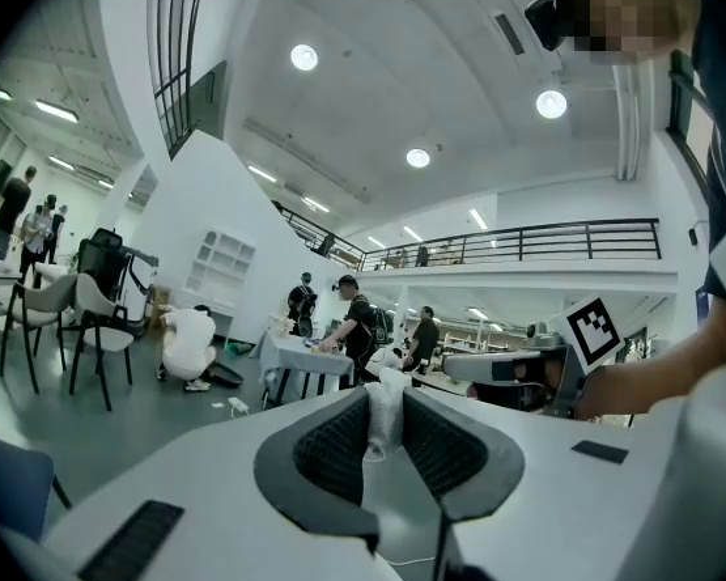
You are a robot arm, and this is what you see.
Input: Can you tell me which is farther away, the point at x=301, y=122 or the point at x=287, y=291?
Output: The point at x=301, y=122
Input: Is the point at x=448, y=193 or is the point at x=390, y=115 the farther one from the camera?
Output: The point at x=448, y=193
Input: The point at x=245, y=194 is less than 200 cm from camera, true?
Output: No
Input: distance camera the point at x=270, y=190
Output: 941 cm
Input: how far away is the point at x=268, y=270 from the camera in this shot
Output: 448 cm
Input: Please give distance of the point at x=448, y=193 from the point at x=245, y=194.
Output: 677 cm
Input: Measure the point at x=268, y=270 to the point at x=270, y=190, straight line.
Output: 737 cm
